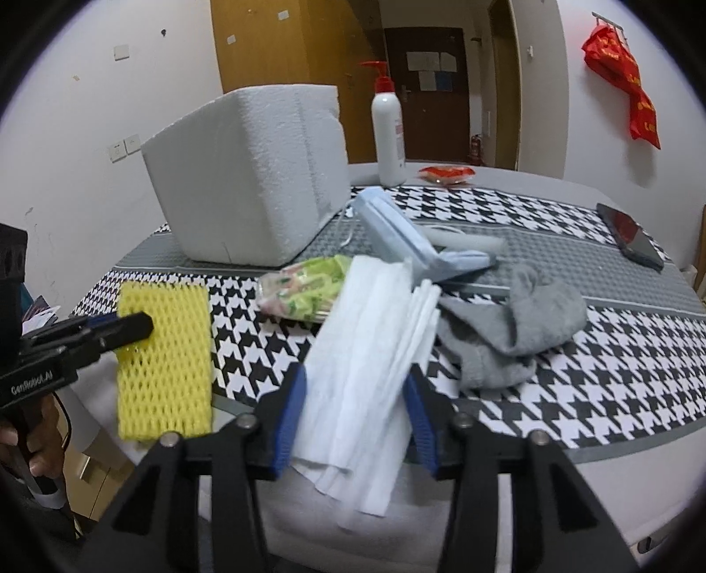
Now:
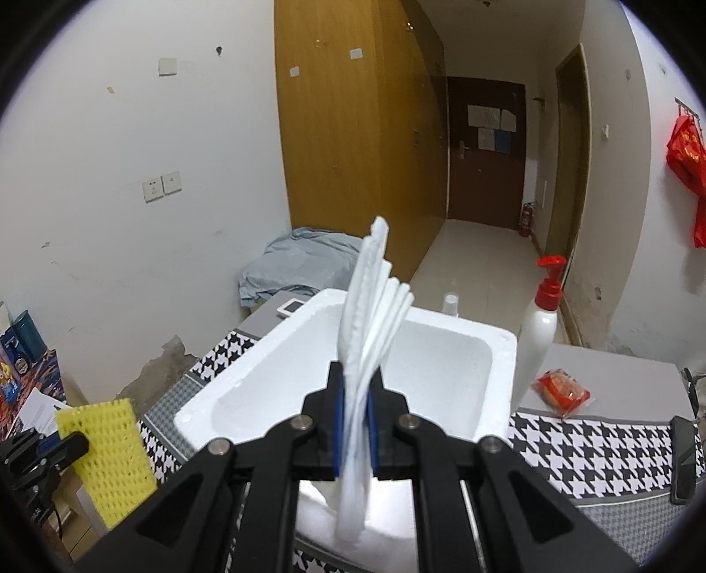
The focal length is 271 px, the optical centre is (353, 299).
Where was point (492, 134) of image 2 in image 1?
[433, 76]
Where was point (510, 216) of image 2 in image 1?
[459, 149]
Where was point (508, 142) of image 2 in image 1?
[449, 81]
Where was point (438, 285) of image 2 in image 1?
hidden
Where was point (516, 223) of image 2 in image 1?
[466, 155]
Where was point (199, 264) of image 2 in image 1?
[162, 211]
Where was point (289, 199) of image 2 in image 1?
hidden
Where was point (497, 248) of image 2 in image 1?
hidden
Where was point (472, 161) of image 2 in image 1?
[416, 103]
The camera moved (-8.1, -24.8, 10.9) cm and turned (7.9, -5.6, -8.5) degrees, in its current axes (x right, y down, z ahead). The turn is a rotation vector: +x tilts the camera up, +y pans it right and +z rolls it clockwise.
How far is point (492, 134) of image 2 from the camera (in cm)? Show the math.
In image 1: (433, 76)
Lens distortion: too large to triangulate
Depth ≈ 265.3 cm
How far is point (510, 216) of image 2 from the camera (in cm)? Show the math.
In image 1: (459, 149)
Lens distortion: too large to triangulate
Depth ≈ 310.8 cm
